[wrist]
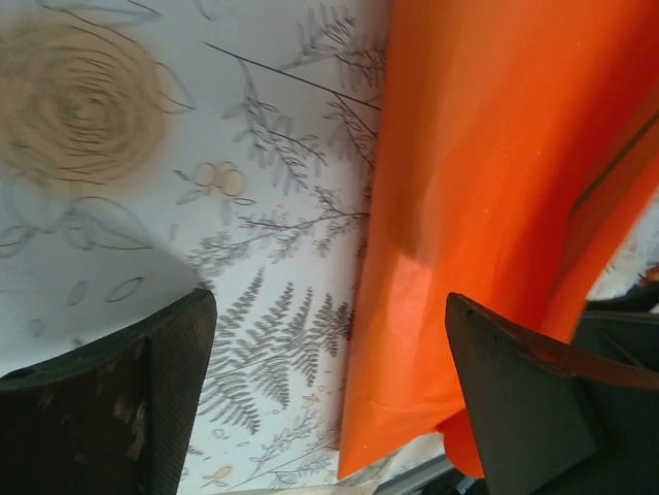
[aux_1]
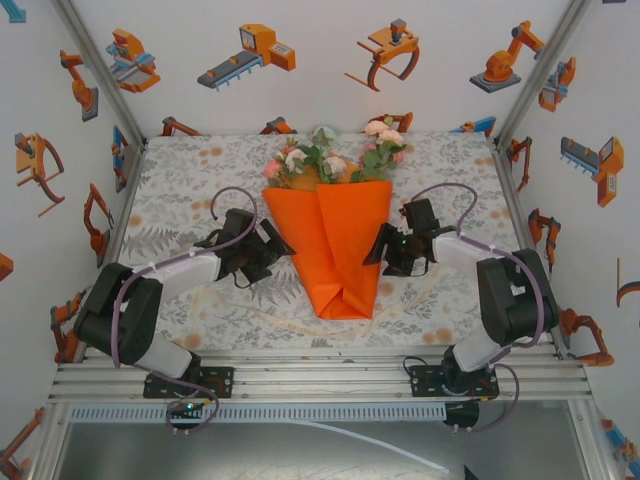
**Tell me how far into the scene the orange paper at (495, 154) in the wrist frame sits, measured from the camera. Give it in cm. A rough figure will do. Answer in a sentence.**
I'd say 16 centimeters.

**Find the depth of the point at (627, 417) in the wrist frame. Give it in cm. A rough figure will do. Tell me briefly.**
Around 6 centimeters.

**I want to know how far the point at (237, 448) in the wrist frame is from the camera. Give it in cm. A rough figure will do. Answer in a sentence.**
Its depth is about 21 centimeters.

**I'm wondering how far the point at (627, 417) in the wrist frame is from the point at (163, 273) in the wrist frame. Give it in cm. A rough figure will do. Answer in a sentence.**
I get 13 centimeters.

